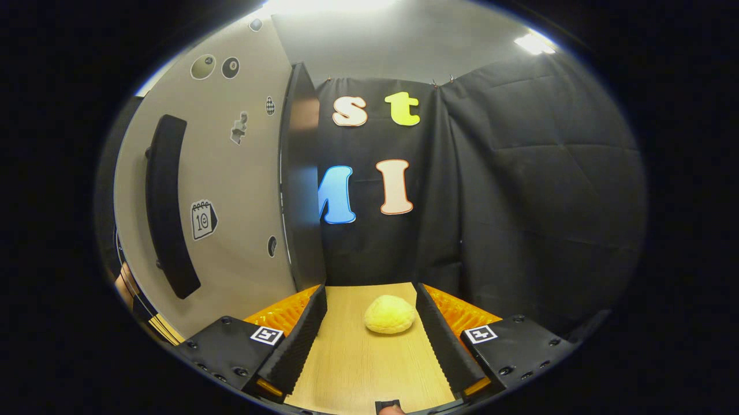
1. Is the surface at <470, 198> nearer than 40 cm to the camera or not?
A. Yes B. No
B
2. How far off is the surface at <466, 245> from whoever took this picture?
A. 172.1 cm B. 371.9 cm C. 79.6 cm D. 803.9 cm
C
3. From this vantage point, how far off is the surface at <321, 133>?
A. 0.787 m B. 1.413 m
A
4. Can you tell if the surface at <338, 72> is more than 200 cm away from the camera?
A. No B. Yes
A
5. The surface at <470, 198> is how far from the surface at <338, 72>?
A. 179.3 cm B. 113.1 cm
B
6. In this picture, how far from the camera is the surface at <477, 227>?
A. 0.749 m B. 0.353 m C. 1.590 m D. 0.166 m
A
